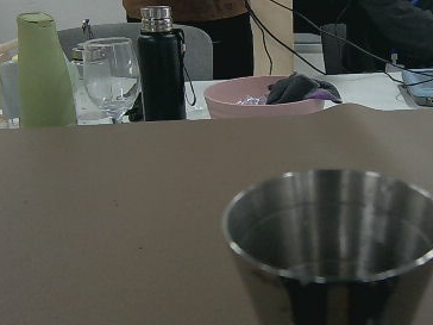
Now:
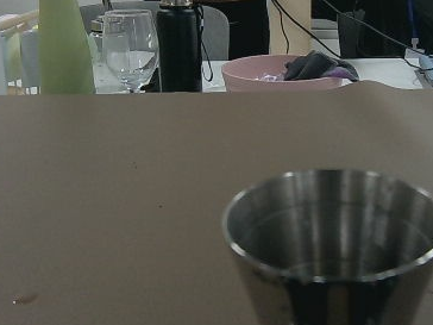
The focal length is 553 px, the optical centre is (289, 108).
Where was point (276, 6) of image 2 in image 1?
[258, 25]
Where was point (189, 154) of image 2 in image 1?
[171, 187]
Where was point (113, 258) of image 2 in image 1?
[93, 304]
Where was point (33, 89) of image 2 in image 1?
[15, 120]
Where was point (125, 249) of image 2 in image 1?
[105, 293]
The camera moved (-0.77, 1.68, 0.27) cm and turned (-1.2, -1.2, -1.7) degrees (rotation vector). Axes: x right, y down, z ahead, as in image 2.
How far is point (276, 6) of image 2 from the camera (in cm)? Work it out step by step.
In image 1: (258, 25)
Lens distortion: small
Corrected for the turn = (258, 25) rotated by (1.2, 1.2, 1.7) degrees = (272, 12)
Parallax in y = 12 − 6 = 6 px, too small to triangulate
Depth ≈ 126.8 cm
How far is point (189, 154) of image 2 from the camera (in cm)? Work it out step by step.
In image 1: (171, 187)
Lens distortion: small
Corrected for the turn = (171, 187) rotated by (1.2, 1.2, 1.7) degrees = (181, 172)
Parallax in y = 172 − 154 = 18 px
Pixels from centre = 172 − 108 = 64 px
Depth = (focal length × move down − pixels from centre × move ahead) / parallax = (553 × 1.68 − 64 × 0.27) / 18 = (929.04 − 17.28) / 18 = 911.76 / 18 = 50.7 cm
